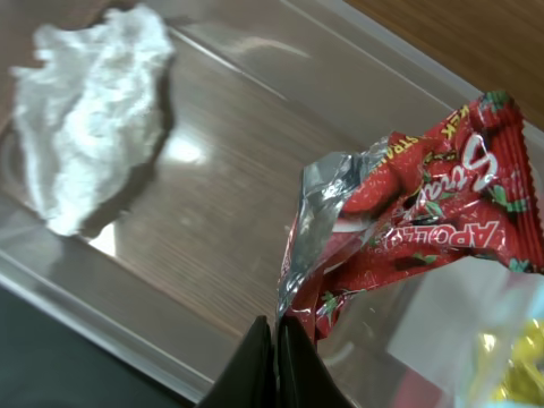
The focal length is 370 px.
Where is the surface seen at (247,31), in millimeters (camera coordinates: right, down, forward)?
(-18, -130, 276)

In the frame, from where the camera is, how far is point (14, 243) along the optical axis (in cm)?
23.9

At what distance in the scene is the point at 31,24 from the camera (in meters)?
0.261

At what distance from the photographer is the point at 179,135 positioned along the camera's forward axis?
0.851 ft

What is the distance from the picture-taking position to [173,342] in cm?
24.0

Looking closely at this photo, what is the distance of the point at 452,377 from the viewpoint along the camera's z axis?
9.74 inches

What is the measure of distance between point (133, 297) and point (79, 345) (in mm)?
42

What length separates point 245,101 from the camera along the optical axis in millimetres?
268

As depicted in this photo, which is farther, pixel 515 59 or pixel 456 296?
pixel 515 59

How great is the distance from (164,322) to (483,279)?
220mm

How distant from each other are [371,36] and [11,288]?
12.22 inches

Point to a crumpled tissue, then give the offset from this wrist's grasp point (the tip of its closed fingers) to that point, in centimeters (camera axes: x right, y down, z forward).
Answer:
[98,113], offset (-10.7, -8.9, 13.1)

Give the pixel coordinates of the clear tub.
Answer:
(143, 329)

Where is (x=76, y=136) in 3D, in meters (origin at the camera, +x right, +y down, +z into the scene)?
(-0.122, -0.042, 0.230)

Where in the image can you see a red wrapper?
[427, 215]

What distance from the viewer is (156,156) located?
0.256 m

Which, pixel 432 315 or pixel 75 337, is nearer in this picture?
pixel 75 337

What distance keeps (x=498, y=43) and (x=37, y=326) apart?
0.401m

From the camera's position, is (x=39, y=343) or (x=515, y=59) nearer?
(x=39, y=343)

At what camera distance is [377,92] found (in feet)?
0.917
